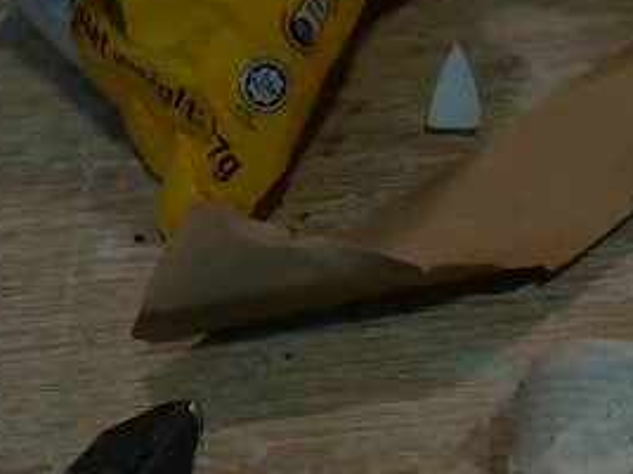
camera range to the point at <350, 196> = 160 millimetres.
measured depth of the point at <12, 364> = 147 millimetres.
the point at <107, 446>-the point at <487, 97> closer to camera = The point at <107, 446>.
